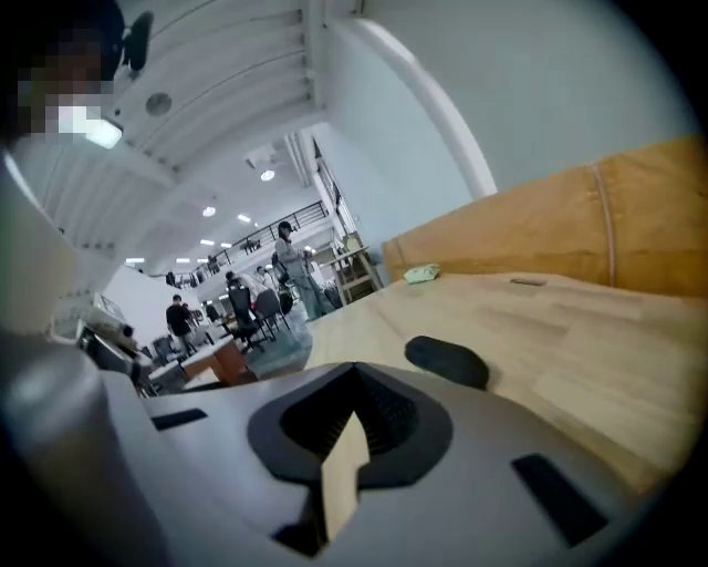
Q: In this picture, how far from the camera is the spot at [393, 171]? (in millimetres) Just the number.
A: 958
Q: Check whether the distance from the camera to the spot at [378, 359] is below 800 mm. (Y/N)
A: Y
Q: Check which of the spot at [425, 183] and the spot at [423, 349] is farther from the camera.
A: spot at [425, 183]
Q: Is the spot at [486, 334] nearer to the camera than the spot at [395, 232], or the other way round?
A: spot at [486, 334]
